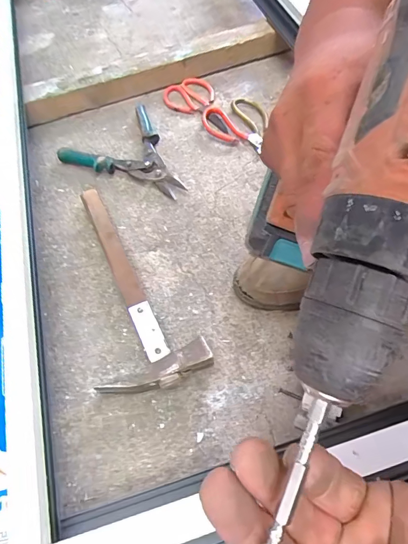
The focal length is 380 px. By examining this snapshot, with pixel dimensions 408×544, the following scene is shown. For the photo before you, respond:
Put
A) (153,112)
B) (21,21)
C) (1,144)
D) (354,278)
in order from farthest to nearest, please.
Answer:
(21,21) > (153,112) > (1,144) > (354,278)

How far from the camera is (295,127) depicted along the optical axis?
192mm

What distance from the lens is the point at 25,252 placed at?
0.44 metres

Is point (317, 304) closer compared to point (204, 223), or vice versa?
point (317, 304)

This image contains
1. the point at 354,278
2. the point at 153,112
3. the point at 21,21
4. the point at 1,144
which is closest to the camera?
the point at 354,278

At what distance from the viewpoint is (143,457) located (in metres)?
0.42

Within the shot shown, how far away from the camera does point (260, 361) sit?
0.47m

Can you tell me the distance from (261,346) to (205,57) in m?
0.54

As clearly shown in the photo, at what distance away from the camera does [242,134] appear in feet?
2.18

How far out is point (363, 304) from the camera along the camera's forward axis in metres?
0.13

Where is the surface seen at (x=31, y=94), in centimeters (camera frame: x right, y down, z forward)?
(-30.9, -31.7, 68.8)

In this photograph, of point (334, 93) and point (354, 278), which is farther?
point (334, 93)

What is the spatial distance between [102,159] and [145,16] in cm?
40.6

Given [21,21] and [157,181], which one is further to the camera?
[21,21]

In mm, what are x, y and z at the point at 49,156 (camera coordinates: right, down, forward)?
(-263, -197, 656)

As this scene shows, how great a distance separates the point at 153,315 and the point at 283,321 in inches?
6.64

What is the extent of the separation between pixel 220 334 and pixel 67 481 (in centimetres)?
23.3

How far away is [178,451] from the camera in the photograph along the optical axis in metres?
0.42

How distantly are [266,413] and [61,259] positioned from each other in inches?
13.66

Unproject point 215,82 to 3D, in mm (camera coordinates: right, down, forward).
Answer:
(23, -370, 750)

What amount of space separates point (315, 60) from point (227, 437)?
371mm

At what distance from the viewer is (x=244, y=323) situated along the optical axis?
19.69 inches

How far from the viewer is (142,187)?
2.018ft
